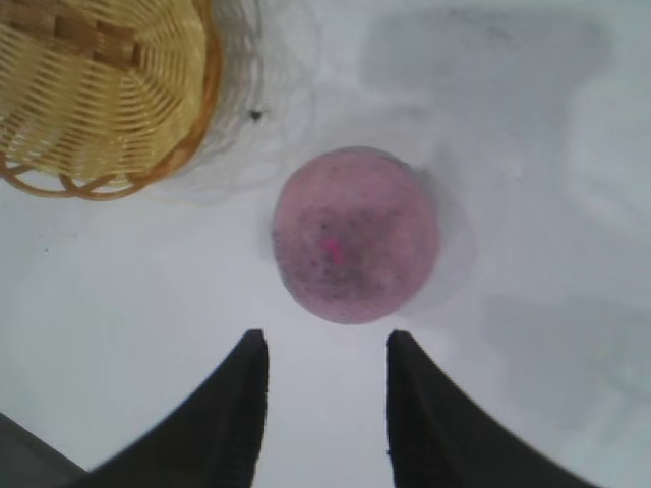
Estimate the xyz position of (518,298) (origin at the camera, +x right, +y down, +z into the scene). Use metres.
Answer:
(0.085, 0.029, 0.235)

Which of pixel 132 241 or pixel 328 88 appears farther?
pixel 132 241

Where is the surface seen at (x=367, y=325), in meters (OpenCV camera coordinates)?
(0.019, 0.046, 0.257)

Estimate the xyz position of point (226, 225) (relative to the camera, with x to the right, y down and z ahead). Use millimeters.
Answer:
(-52, -4, 266)

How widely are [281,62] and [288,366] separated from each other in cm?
15.3

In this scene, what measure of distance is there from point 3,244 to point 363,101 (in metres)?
0.228

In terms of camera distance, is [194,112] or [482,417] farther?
[194,112]

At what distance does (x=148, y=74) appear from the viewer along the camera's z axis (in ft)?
0.795

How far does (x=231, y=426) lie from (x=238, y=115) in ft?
0.624

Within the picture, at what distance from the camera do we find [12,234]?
0.996ft

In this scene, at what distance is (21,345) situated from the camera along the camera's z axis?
322mm

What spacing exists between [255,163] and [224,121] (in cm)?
2.5

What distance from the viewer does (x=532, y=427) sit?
24.7cm

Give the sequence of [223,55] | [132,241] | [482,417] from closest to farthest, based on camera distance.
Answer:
[482,417] → [223,55] → [132,241]

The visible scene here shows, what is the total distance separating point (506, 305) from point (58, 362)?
259mm

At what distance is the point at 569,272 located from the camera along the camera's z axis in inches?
8.92

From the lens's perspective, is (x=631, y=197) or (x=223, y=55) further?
(x=223, y=55)

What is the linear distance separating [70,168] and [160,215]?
0.047 m

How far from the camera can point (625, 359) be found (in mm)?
229

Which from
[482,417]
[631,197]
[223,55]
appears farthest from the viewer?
[223,55]

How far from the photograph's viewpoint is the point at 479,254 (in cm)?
23.5

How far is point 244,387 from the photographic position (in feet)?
0.307

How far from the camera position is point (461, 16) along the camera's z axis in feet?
0.707
